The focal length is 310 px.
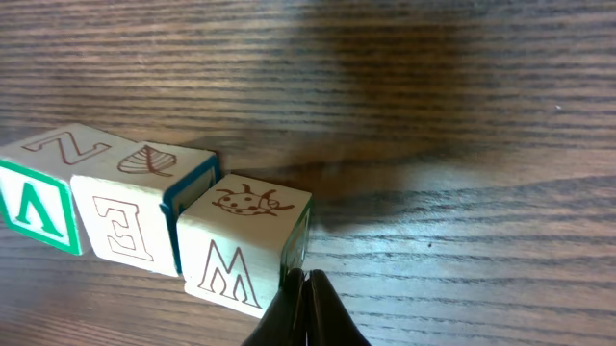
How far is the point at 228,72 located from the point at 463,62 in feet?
0.210

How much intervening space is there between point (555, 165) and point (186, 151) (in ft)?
0.357

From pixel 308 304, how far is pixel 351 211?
0.035 metres

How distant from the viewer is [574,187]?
0.082m

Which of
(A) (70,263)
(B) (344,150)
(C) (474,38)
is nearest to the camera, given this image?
(C) (474,38)

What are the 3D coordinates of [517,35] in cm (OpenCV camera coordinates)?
(4.9, -3.1, 7.1)

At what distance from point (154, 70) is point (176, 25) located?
0.056ft

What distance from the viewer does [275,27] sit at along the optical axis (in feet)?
0.275

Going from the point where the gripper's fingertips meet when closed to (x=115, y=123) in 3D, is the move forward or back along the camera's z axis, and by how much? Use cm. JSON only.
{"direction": "forward", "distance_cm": 1.7}

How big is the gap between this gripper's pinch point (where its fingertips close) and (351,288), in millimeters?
30

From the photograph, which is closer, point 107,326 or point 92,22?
point 92,22

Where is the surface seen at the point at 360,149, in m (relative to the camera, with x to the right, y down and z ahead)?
(0.016, -0.007, 0.093)

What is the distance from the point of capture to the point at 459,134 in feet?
0.275

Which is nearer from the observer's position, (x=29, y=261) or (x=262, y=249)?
(x=262, y=249)

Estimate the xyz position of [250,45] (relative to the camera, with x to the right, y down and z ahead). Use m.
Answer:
(-0.015, -0.036, 0.088)

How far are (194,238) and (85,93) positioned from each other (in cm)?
7.2

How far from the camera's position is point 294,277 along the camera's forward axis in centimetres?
8.5

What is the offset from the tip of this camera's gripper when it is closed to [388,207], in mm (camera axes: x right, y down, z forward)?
(26, -24, 4)

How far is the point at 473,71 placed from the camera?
7.7 centimetres

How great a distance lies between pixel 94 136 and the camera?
0.361 feet

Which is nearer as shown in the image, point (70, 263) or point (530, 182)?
point (530, 182)

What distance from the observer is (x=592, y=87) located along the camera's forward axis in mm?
72

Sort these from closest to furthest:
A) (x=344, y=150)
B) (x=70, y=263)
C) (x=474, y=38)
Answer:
(x=474, y=38) → (x=344, y=150) → (x=70, y=263)

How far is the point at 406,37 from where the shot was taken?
7.7 centimetres

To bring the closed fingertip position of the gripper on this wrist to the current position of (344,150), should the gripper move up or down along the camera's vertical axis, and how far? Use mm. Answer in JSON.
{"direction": "up", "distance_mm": 41}

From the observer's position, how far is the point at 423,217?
3.83 inches

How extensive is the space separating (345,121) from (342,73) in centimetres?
1.4
